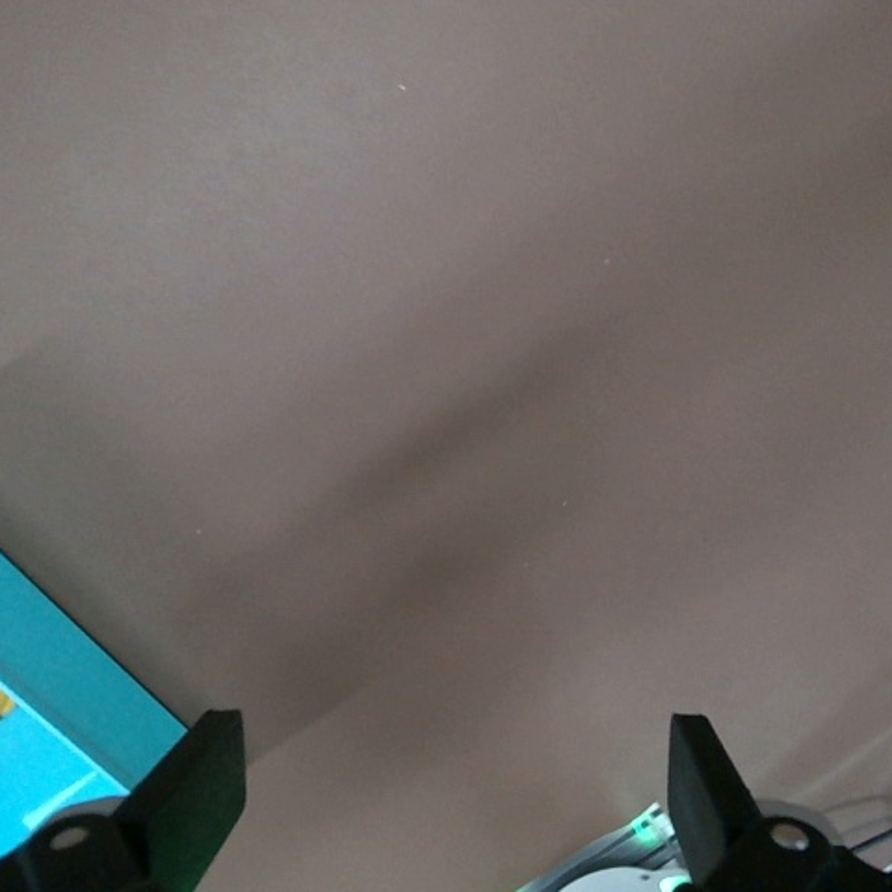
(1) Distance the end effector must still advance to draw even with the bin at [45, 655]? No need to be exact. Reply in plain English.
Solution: The approach-axis offset between the TCP and the bin at [45, 655] is 279 mm.
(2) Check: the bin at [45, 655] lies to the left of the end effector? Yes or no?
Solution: yes
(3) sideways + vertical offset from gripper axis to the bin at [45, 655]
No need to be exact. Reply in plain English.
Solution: To line the gripper up with the bin at [45, 655] in its own frame, it should move 281 mm to the left and 90 mm down.
